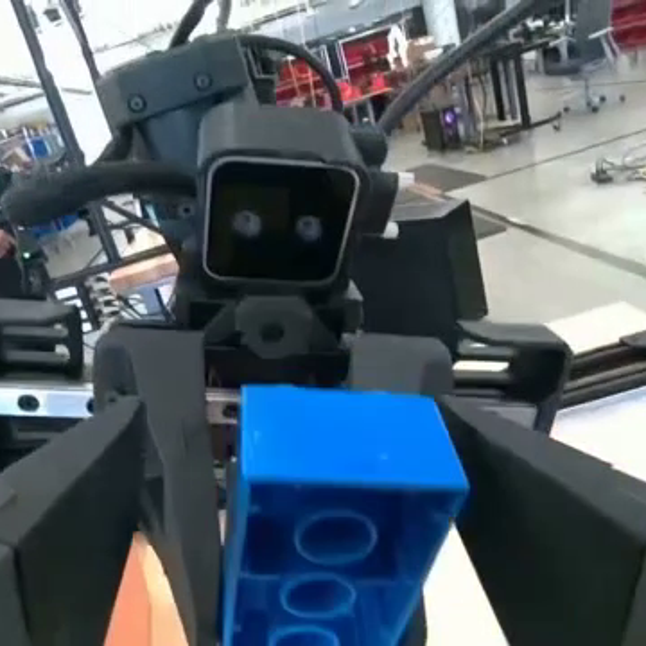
range to the blue block at [352, 481] from gripper tips: 0.030 metres
